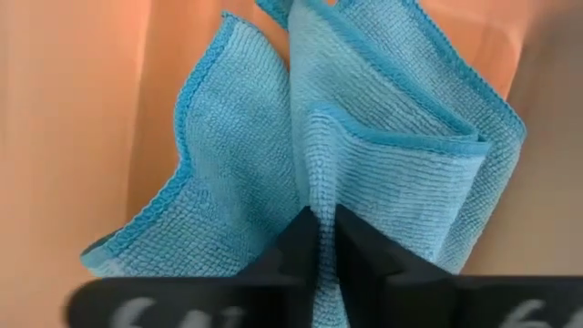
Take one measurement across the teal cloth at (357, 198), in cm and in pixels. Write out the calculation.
Physical size ≈ 13.6 cm
Endpoints: (180, 93), (463, 262)
Size in pixels = sqrt((463 - 180)^2 + (262 - 93)^2) = 330 px
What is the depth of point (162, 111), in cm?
13.3
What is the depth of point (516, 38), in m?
0.133
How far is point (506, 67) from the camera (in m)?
0.135
